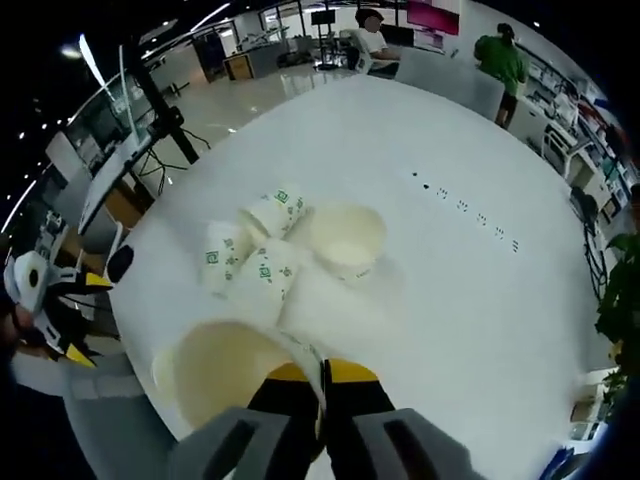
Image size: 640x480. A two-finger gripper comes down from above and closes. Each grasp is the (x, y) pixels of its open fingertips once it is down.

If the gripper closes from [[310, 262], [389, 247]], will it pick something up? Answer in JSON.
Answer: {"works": true}

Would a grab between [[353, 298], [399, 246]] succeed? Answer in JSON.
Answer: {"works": false, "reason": "slips"}

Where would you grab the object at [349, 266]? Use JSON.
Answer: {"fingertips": [[306, 245], [389, 247]]}

